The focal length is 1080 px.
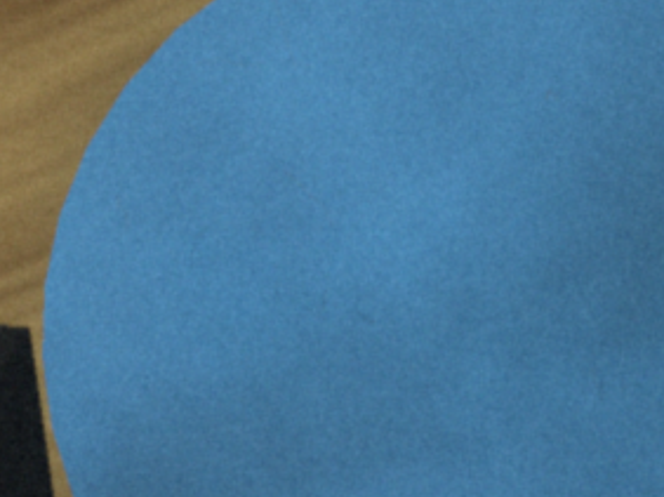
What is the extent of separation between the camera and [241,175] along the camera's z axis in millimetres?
127

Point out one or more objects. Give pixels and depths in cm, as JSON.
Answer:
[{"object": "coaster", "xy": [467, 340], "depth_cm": 12.5}]

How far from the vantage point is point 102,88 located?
13.2 centimetres

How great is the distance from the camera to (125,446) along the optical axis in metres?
0.135

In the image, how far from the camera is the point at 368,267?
12.6cm

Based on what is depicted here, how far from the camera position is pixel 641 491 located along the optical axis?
125 mm

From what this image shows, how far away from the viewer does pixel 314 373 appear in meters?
0.129

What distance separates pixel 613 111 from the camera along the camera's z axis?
0.118 m
